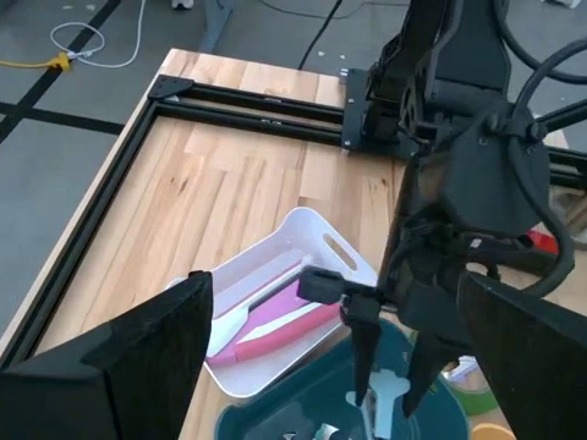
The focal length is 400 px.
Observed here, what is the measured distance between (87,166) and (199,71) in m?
1.159

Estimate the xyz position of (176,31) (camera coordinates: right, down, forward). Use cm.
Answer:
(-67.9, -110.0, 232.1)

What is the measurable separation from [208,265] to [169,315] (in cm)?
43.6

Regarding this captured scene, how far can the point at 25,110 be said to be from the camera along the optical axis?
1.822 m

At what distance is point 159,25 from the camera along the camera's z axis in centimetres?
234.6

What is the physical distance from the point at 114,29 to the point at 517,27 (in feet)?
8.806

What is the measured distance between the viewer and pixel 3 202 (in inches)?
59.85

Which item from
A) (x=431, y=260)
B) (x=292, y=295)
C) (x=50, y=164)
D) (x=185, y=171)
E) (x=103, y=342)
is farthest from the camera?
(x=50, y=164)

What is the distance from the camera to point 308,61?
7.363 ft

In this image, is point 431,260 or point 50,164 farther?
point 50,164

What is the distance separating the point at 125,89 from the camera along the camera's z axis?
6.498ft

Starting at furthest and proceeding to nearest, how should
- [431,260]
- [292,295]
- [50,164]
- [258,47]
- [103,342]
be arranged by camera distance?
1. [258,47]
2. [50,164]
3. [292,295]
4. [431,260]
5. [103,342]

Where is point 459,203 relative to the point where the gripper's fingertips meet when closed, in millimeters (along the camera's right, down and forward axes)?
(81, -29, 112)

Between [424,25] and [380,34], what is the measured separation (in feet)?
7.452

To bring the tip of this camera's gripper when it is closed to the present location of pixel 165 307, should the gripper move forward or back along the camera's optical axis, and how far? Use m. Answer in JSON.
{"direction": "back", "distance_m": 0.027}

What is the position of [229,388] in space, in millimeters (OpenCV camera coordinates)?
(-66, 173, 405)

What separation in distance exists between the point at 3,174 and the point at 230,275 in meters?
1.596

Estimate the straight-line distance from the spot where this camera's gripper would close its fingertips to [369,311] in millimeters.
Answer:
199

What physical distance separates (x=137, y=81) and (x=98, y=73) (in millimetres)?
202

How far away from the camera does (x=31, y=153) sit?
167.8cm

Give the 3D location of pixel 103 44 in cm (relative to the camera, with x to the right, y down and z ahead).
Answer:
(-103.8, -95.8, 218.2)

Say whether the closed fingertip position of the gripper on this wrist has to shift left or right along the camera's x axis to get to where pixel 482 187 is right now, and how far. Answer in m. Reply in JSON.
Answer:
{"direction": "right", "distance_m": 0.094}

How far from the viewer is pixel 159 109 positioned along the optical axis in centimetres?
64.7

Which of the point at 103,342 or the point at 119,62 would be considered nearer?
the point at 103,342

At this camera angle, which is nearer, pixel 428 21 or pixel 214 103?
pixel 428 21

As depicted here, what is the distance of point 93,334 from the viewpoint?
70 mm

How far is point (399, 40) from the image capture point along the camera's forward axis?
503 millimetres
